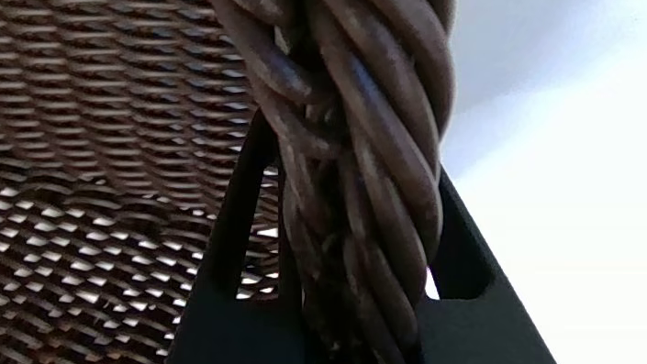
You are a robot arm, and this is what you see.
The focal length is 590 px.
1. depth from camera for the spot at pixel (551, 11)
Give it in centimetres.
About 22.9 centimetres
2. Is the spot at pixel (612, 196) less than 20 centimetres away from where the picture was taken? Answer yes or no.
No
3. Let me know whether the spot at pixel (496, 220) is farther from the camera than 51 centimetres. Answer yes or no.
No
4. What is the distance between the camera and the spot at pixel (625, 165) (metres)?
About 0.270 metres
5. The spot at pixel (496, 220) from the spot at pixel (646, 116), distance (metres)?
About 0.083 metres
